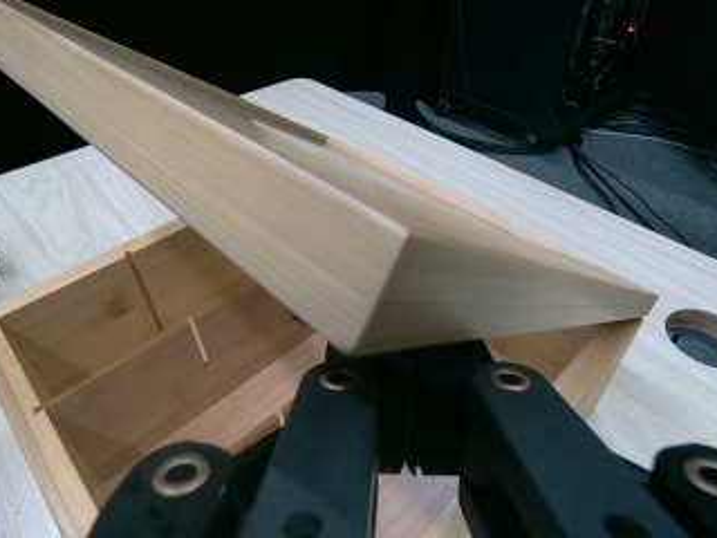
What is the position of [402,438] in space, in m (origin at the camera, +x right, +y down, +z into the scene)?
(0.007, 0.028, 0.081)

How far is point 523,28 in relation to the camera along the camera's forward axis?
1612 millimetres

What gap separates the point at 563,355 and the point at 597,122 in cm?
196.8

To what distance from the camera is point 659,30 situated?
1.862 metres

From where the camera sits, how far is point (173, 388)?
24.5cm

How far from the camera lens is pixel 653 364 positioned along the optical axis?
294 mm

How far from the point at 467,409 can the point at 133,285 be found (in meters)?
0.253

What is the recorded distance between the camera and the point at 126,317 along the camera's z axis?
0.286 meters

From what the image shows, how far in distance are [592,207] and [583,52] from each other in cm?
155.4

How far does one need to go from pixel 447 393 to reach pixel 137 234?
38.7cm

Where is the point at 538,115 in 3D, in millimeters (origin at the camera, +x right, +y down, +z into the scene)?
(638, -542, 1718)

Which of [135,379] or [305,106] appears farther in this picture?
[305,106]

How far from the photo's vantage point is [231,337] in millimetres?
258

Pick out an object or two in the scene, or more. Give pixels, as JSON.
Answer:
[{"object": "lid", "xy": [252, 169]}]

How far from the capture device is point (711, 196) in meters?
1.534

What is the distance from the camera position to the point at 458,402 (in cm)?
7.6

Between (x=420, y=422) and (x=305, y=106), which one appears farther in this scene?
(x=305, y=106)

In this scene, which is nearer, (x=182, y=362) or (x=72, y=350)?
(x=182, y=362)
